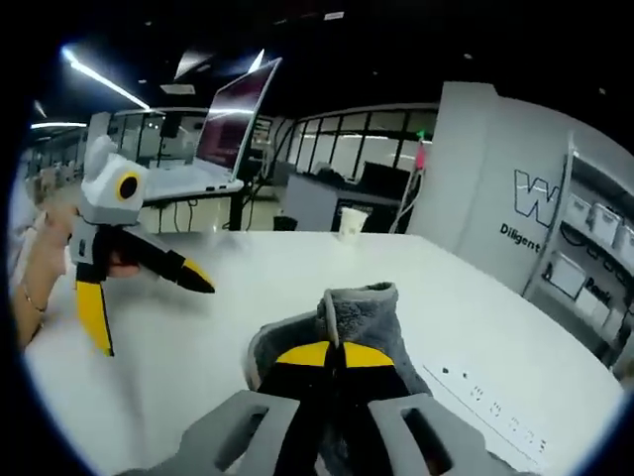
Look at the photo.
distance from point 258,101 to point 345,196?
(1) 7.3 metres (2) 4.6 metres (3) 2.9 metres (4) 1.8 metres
4
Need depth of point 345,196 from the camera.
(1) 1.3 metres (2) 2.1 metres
2
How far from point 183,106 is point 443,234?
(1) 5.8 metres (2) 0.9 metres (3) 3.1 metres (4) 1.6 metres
1
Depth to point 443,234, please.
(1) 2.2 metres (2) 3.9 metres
1
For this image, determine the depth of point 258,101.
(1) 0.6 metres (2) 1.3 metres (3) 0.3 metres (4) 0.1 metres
3
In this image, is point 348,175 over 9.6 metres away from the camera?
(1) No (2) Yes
1
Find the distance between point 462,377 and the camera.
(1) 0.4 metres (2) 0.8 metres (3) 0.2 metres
3
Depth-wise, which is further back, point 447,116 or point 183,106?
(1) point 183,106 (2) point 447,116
1
